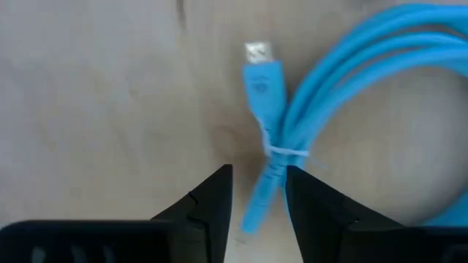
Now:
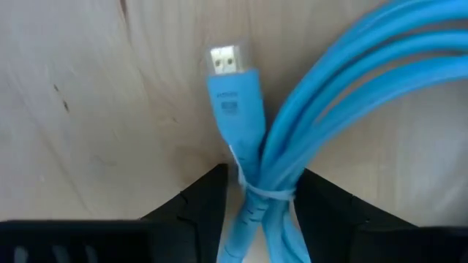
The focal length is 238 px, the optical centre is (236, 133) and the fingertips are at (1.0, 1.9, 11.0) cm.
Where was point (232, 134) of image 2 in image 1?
[261, 109]
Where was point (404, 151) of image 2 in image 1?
[394, 133]
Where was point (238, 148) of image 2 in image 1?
[264, 121]
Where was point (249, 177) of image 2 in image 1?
[273, 143]
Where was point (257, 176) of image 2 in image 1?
[278, 143]
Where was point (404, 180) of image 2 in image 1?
[395, 158]
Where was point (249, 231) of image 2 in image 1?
[272, 184]
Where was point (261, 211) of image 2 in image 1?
[281, 167]
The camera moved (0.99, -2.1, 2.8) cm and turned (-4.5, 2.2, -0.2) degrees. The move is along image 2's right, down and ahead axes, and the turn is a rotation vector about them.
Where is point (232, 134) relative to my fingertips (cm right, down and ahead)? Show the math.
In image 1: (261, 109)
Lens distortion: small
Corrected for the turn = (261, 109) rotated by (4.5, -2.2, 0.2) degrees = (252, 90)
Parallax in y = 90 - 134 = -44 px
Pixels from centre = 90 - 133 = -43 px
Depth = (focal length × move down - pixels from centre × move ahead) / parallax = (238 × (-2.1) - (-43) × 2.8) / (-44) = (-499.8 - (-120.4)) / (-44) = -379.4 / (-44) = 8.6 cm
Right of the camera = (x - centre x) × depth / focal length = (232 - 236) × 8.6 / 238 = -0.1 cm
Down from the camera = (y - centre y) × depth / focal length = (134 - 133) × 8.6 / 238 = 0.0 cm
Offset = (right, down, depth) - fingertips = (-0.1, 0.0, 8.6) - (1.0, 1.9, 11.0) = (-1.1, -1.9, -2.4) cm
Would closing now pinch that exact spot? no
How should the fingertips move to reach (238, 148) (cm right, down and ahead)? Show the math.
In image 1: (264, 121)
Lens distortion: small
Corrected for the turn = (264, 121) rotated by (4.5, -2.2, 0.2) degrees = (255, 102)
Parallax in y = 102 - 148 = -46 px
Pixels from centre = 102 - 133 = -31 px
Depth = (focal length × move down - pixels from centre × move ahead) / parallax = (238 × (-2.1) - (-31) × 2.8) / (-46) = (-499.8 - (-86.8)) / (-46) = -413 / (-46) = 9.0 cm
Right of the camera = (x - centre x) × depth / focal length = (238 - 236) × 9.0 / 238 = 0.1 cm
Down from the camera = (y - centre y) × depth / focal length = (148 - 133) × 9.0 / 238 = 0.6 cm
Offset = (right, down, depth) - fingertips = (0.1, 0.6, 9.0) - (1.0, 1.9, 11.0) = (-0.9, -1.3, -2.0) cm
Would closing now pinch that exact spot? no
